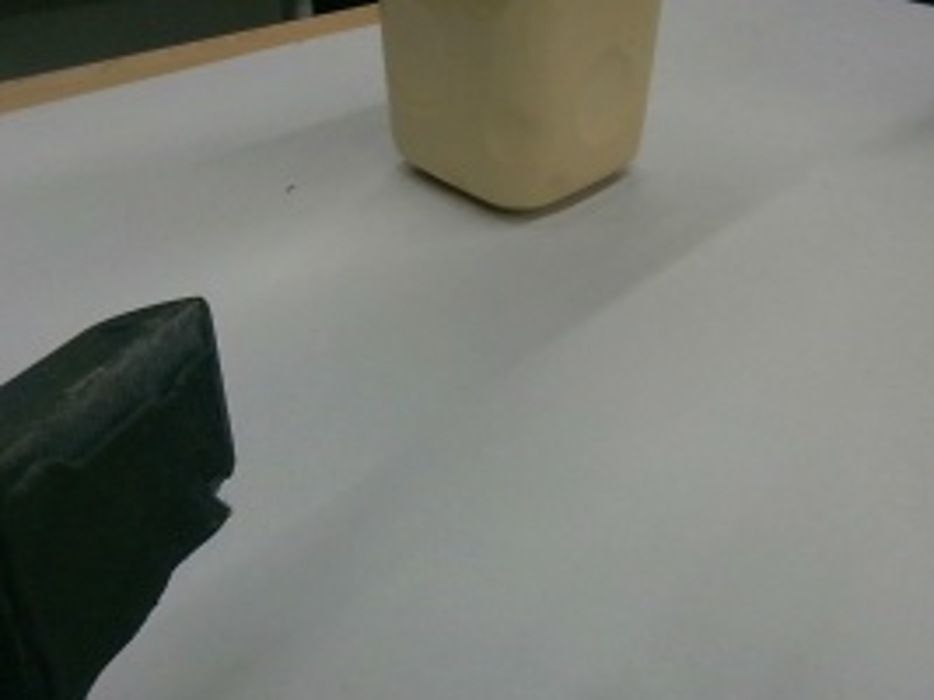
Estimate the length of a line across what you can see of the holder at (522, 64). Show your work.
True size ~ 9.7 cm
Edges: (386, 75), (648, 75)
Apparent size = 648 - 386 = 262 px
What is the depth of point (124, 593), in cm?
6.9
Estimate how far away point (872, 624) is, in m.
0.16
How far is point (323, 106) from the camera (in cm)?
36.1
